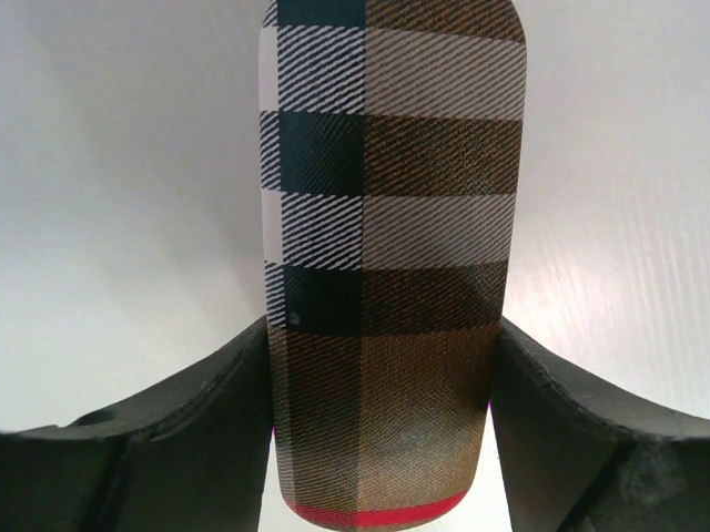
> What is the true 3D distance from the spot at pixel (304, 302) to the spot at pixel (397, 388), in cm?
approx. 3.2 cm
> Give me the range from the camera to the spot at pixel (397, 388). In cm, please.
approx. 12.0 cm
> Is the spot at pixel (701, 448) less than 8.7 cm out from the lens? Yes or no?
yes
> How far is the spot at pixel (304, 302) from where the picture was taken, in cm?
approx. 11.4 cm
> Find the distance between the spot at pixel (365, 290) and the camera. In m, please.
approx. 0.111 m
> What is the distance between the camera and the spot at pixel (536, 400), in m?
approx. 0.092 m
